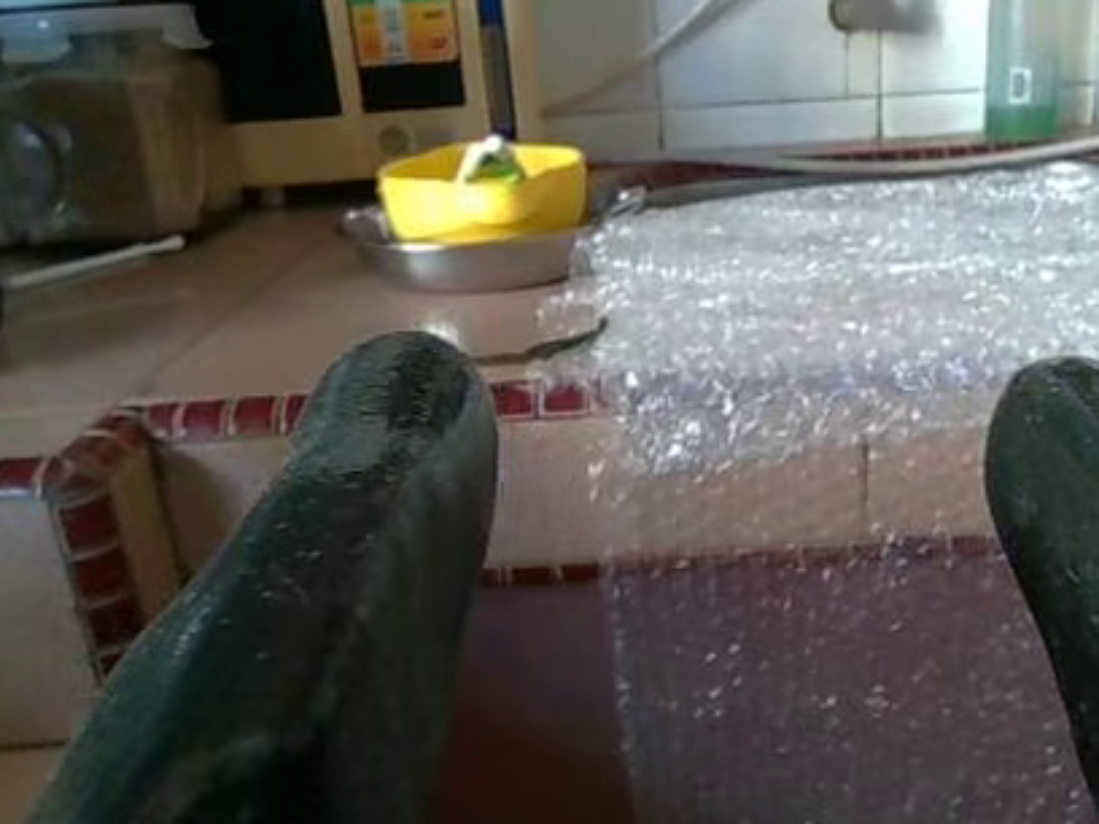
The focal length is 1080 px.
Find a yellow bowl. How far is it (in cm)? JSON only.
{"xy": [432, 206], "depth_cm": 53.5}
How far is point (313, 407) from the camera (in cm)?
8.6
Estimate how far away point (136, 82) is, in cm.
64.0
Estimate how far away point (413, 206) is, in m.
0.541
